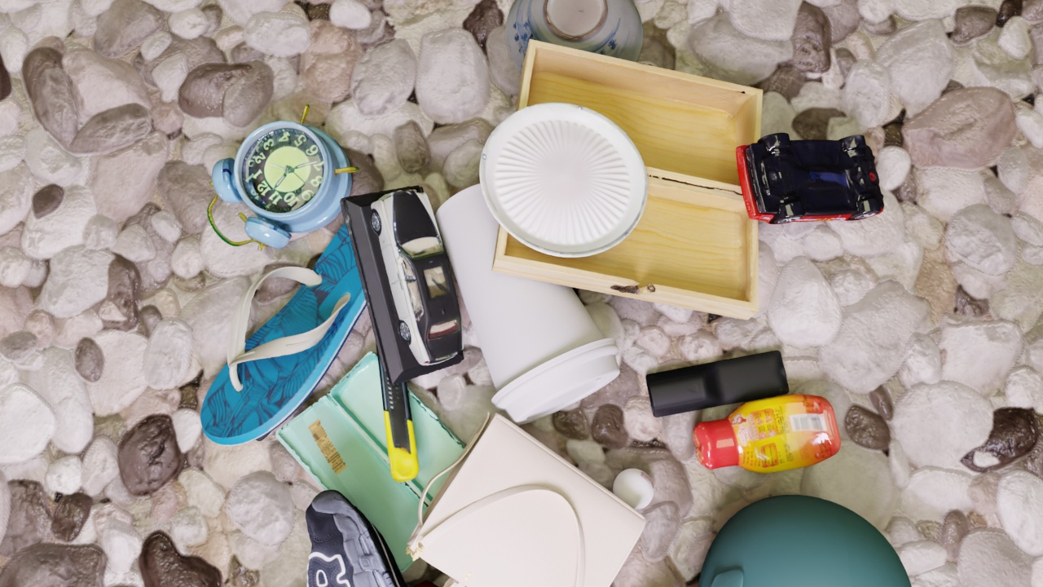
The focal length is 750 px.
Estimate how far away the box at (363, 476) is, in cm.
75.3
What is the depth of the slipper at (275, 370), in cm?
75.2
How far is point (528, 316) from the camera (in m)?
0.670
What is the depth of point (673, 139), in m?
0.695
